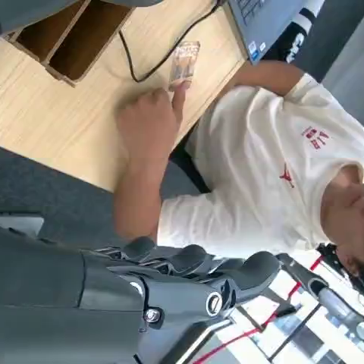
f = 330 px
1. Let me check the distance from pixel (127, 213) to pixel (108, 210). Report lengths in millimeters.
1596 millimeters
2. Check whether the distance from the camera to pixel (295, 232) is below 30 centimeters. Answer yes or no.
No
